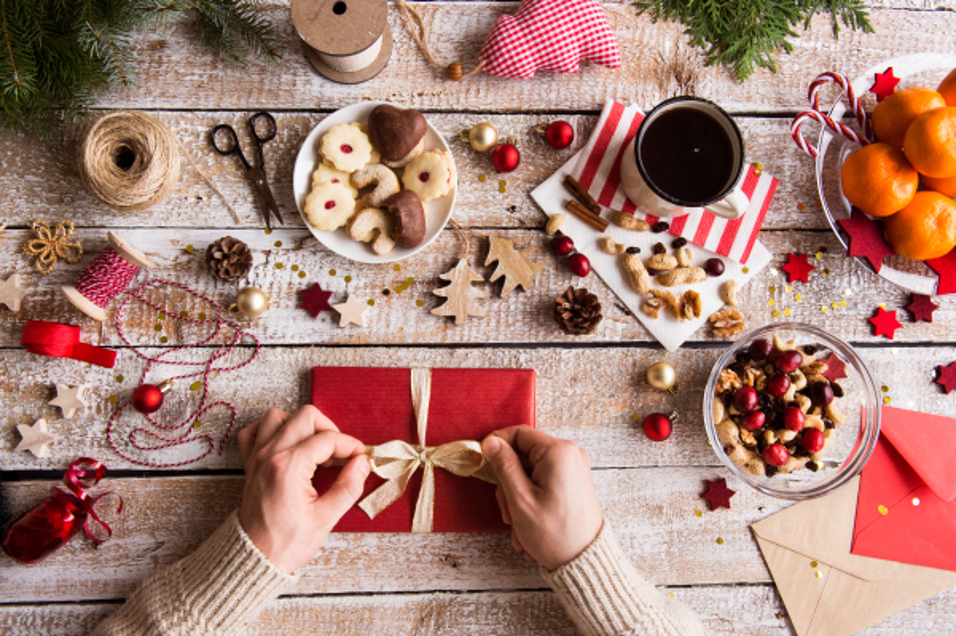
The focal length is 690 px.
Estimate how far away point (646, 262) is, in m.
0.606
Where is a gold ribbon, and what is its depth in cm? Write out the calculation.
Position in the image: (421, 456)
Opposite edges: (411, 530), (430, 370)
Size in the image = sqrt((430 - 411)**2 + (530 - 370)**2) = 161 px
Actual size ~ 13.2 cm
Depth = focal length * actual size / size in the image = 690 * 13.2 / 161 = 56.6 cm
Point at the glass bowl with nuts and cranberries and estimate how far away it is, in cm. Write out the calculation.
Position in the image: (792, 410)
Opposite edges: (727, 351), (859, 471)
Size in the image = sqrt((859 - 727)**2 + (471 - 351)**2) = 178 px
Actual size ~ 15.1 cm
Depth = focal length * actual size / size in the image = 690 * 15.1 / 178 = 58.5 cm
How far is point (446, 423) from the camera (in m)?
0.585
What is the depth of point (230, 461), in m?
0.586
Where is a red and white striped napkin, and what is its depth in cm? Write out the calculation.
Position in the image: (685, 225)
Opposite edges: (585, 145), (757, 235)
Size in the image = sqrt((757 - 585)**2 + (235 - 145)**2) = 194 px
Actual size ~ 17.1 cm
Depth = focal length * actual size / size in the image = 690 * 17.1 / 194 = 60.8 cm
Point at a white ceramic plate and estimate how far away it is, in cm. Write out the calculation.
Position in the image: (340, 235)
Opposite edges: (305, 142), (429, 243)
Size in the image = sqrt((429 - 305)**2 + (243 - 142)**2) = 160 px
Actual size ~ 13.2 cm
Depth = focal length * actual size / size in the image = 690 * 13.2 / 160 = 56.9 cm
